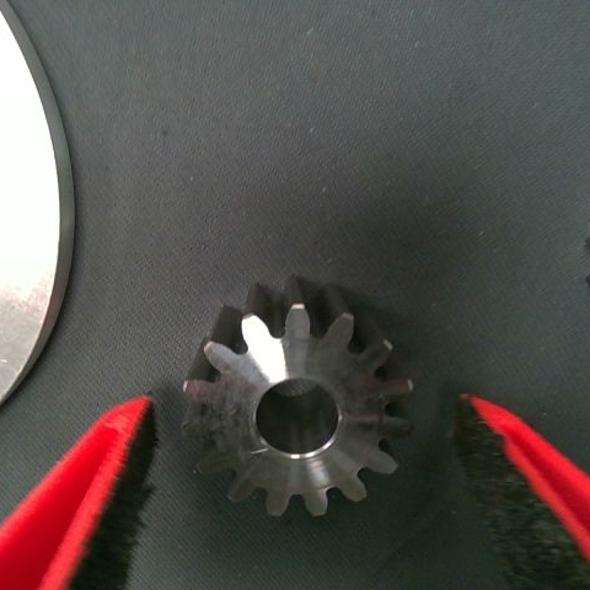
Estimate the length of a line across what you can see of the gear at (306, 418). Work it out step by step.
Real span ≈ 3.8 cm
Edge pixels: (215, 327), (358, 470)
Span in the image = √((358 − 215)² + (470 − 327)²) = 202 px
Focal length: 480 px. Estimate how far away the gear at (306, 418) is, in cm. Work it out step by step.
Distance from the camera = focal length × real span / span in the image = 480 × 3.8 / 202 = 9.0 cm
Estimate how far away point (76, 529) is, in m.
0.06
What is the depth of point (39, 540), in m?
0.06
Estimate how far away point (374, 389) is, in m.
0.09
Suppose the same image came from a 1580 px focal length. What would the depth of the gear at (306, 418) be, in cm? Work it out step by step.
Distance from the camera = focal length × real span / span in the image = 1580 × 3.8 / 202 = 29.7 cm
